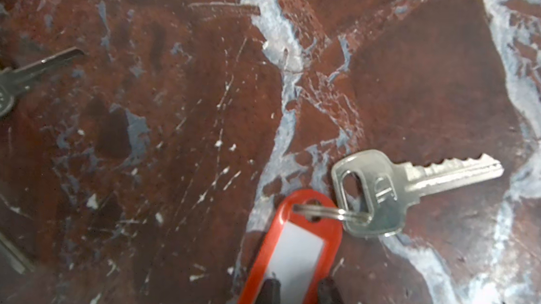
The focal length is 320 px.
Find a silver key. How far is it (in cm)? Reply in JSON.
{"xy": [395, 184], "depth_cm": 10.4}
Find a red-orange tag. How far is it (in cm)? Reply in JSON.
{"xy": [299, 245], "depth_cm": 10.2}
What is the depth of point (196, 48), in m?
0.122
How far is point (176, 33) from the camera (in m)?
0.124
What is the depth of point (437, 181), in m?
0.104
